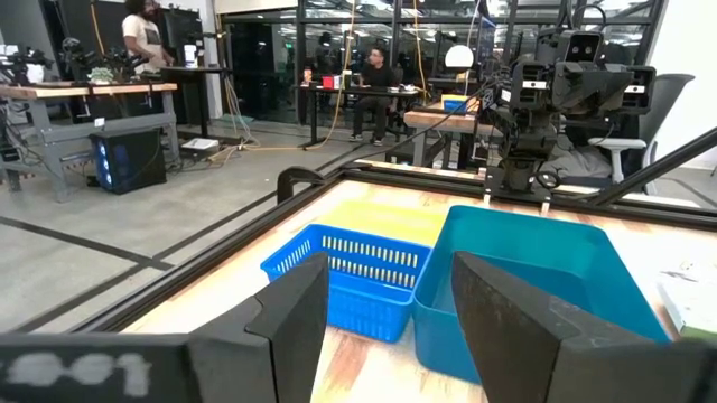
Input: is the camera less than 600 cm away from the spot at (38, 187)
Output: yes
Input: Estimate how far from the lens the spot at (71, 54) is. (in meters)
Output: 2.706 m
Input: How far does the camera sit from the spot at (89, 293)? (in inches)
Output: 74.5 in
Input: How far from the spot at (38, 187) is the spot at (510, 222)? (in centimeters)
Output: 422.3 cm
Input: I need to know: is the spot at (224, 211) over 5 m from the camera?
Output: no
